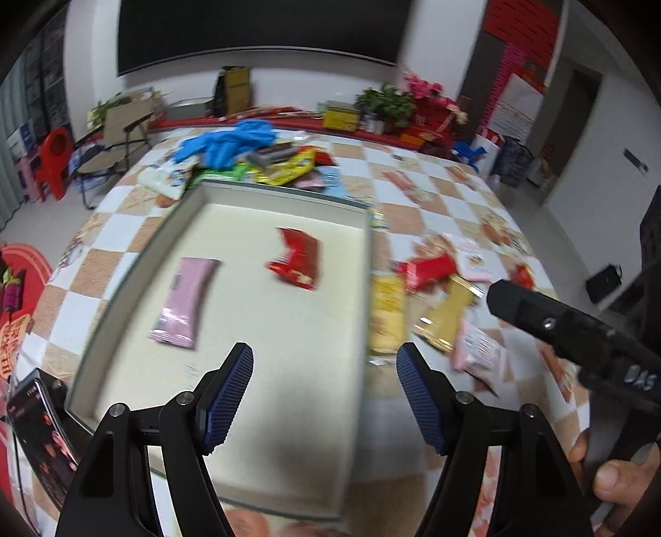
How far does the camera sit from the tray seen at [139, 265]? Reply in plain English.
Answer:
Close to 18.6 centimetres.
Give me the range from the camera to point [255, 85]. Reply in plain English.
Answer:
I'd say 117.2 centimetres.
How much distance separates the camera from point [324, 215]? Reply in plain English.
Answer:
Looks like 28.6 centimetres.
